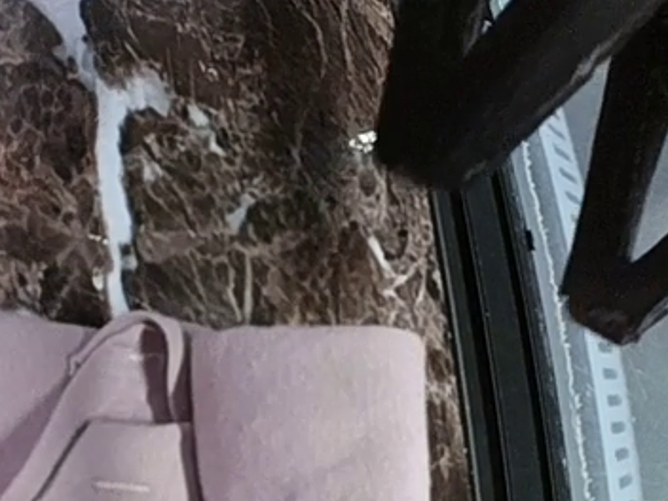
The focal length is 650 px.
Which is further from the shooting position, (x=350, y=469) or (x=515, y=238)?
(x=515, y=238)

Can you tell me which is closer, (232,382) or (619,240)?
(232,382)

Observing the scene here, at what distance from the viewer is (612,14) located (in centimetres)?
6.8

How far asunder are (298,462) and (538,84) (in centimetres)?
5.8

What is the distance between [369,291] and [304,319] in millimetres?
24

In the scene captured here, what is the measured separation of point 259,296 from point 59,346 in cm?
4.6

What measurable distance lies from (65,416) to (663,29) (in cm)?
13.8

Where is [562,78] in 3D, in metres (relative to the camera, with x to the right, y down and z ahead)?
(0.027, -0.020, 0.072)

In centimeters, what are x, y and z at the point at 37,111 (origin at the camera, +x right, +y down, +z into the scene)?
(-5.1, -2.5, 10.2)

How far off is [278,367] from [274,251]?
4.3 cm

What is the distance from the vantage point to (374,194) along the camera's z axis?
0.545 ft

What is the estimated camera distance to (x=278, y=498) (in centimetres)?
8.3

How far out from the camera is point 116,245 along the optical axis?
0.350 feet

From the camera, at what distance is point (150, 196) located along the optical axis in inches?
4.53

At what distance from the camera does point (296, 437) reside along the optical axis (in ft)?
0.290

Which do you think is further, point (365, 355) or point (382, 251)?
point (382, 251)

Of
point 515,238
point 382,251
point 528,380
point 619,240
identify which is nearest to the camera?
point 619,240

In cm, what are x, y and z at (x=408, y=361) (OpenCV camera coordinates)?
(1.2, 1.8, 10.4)

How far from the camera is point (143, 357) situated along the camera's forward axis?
0.312 ft

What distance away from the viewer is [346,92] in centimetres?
17.2

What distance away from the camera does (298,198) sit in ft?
0.475

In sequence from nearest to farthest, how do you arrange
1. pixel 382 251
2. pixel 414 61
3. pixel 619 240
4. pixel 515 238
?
pixel 414 61 → pixel 619 240 → pixel 382 251 → pixel 515 238

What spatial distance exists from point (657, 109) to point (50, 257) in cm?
12.1
